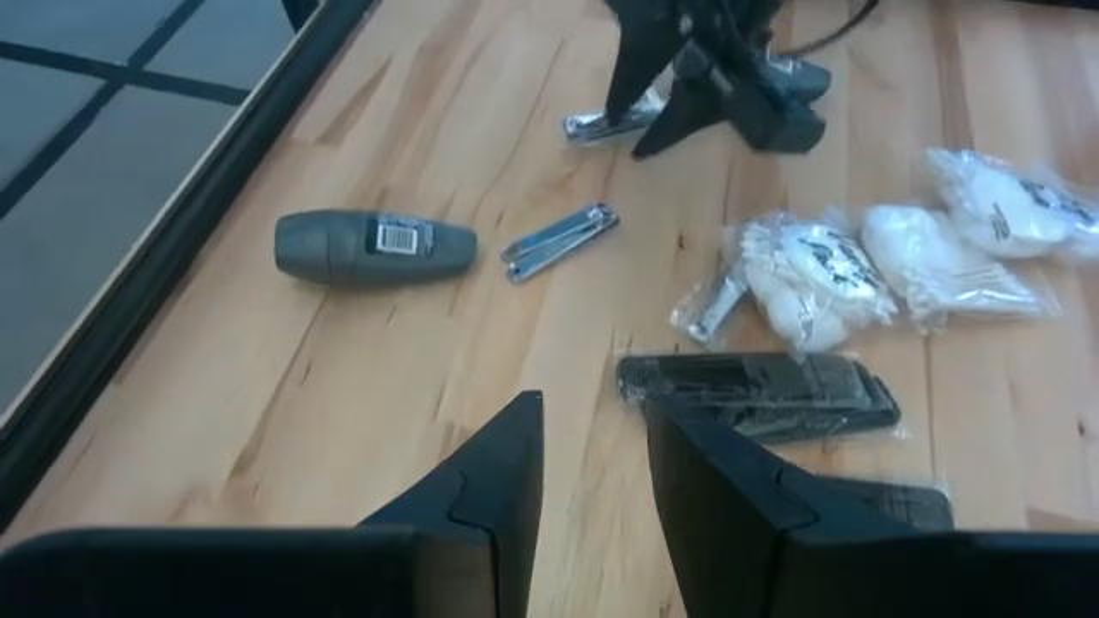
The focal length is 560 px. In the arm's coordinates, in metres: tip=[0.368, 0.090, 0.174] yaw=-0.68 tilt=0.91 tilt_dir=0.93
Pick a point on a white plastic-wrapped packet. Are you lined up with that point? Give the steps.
White plastic-wrapped packet: at (1020, 215)
Where the gripper would land, going straight down: (594, 558)
Error right in the image ≈ 0.253 m
Error up in the image ≈ 0.175 m
Image right, in the arm's axes = (cos(yaw), sin(yaw)) = (cos(-0.68), sin(-0.68)) = (0.778, -0.629)
Image up, in the arm's axes = (-sin(yaw), cos(yaw)) = (0.629, 0.778)
Move = error right × image right + error up × image up = 0.253 × (0.778, -0.629) + 0.175 × (0.629, 0.778) = (0.307, -0.023) m
Target = tip + move = (0.368, 0.090) + (0.307, -0.023) = (0.675, 0.067) m
Distance to move = √(0.307² + (-0.023)²) = 0.308 m
Lined up (within 0.02 m)? 0.308 ≥ 0.02, so no
